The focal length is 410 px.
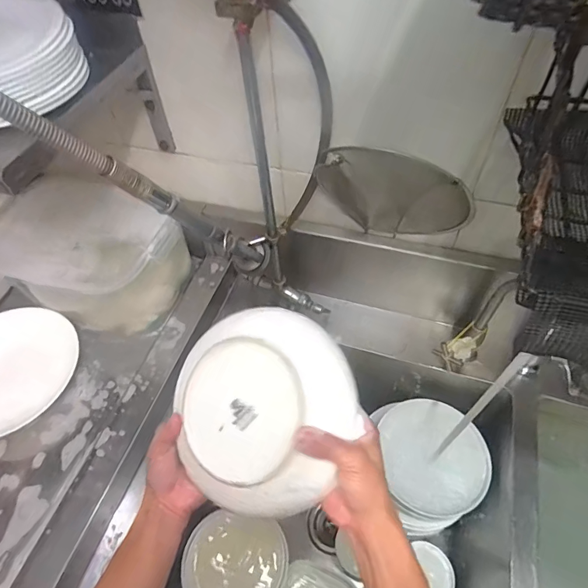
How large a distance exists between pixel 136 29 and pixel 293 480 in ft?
1.940

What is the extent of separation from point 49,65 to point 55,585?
64.7 centimetres

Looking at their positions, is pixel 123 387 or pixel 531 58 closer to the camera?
pixel 531 58

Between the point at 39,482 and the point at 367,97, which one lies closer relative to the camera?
the point at 367,97

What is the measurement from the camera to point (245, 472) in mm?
419

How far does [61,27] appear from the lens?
474 millimetres

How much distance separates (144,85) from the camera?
58.5 cm

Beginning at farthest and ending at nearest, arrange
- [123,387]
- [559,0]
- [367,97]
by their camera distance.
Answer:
[123,387] > [367,97] > [559,0]

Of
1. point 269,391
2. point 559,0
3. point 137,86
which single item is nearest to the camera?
point 559,0

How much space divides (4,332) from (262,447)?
0.587m

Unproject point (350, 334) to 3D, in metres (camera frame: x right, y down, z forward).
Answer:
(0.109, 0.079, 0.790)

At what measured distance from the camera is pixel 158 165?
75.7 cm

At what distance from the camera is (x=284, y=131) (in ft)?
2.024

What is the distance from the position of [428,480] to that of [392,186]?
19.69 inches

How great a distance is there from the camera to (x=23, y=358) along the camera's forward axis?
0.719 m

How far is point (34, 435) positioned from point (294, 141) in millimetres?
629

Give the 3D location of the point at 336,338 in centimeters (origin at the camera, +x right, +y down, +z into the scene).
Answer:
(8.1, 8.6, 78.4)

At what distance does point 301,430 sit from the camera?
393 millimetres

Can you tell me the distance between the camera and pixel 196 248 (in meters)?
0.861

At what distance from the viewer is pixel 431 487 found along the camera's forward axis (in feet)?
2.286

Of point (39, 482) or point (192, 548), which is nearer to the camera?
point (39, 482)

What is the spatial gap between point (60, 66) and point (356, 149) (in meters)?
0.370

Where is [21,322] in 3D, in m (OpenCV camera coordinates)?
(-0.495, 0.052, 0.739)
